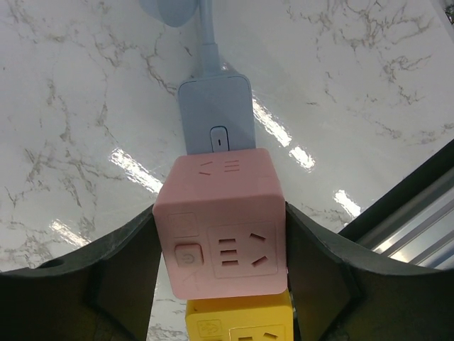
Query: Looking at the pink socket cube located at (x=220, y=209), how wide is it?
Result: about 5.7 centimetres
